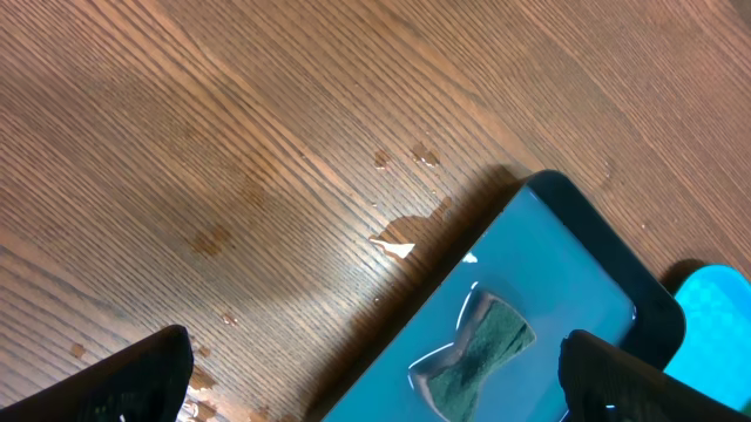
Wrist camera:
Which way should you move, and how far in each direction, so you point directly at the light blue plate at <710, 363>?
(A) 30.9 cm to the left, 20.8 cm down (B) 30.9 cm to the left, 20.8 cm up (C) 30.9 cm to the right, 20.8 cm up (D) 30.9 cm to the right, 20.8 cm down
(D) 30.9 cm to the right, 20.8 cm down

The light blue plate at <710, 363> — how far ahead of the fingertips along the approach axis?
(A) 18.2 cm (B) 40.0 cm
(A) 18.2 cm

